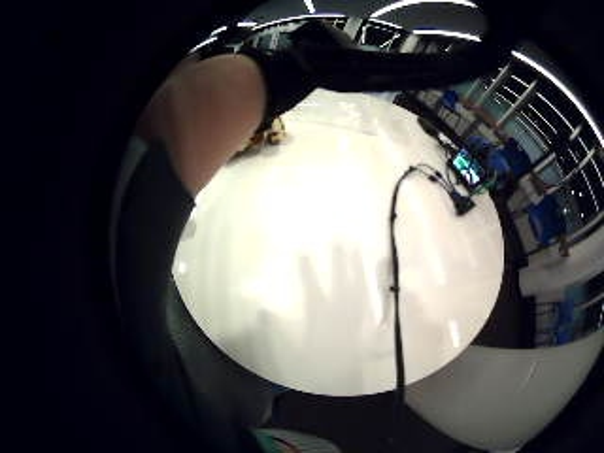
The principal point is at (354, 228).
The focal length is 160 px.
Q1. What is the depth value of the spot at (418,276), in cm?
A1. 23.4 centimeters

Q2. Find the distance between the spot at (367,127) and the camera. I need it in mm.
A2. 408 millimeters

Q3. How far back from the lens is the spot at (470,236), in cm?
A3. 32.0 centimeters

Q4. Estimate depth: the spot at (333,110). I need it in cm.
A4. 41.6 centimeters

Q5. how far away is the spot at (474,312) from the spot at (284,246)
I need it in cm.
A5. 39.0 centimeters

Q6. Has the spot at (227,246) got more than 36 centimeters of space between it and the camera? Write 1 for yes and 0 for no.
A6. 0

